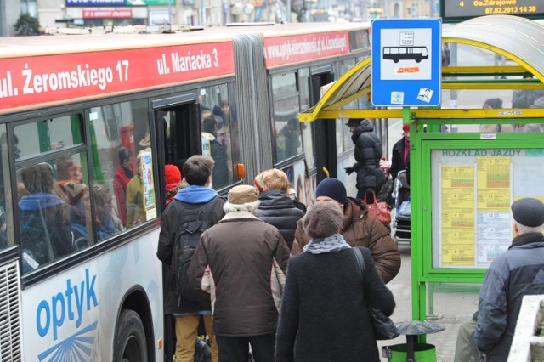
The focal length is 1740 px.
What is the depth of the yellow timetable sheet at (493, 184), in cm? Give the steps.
Edge pixels: (493, 156), (493, 211)
Physical size: about 33.1 cm
Size in pixels = 211 - 156 = 55 px
Distance = focal length * physical size / size in pixels = 1740 * 33.1 / 55 = 1047.2 cm
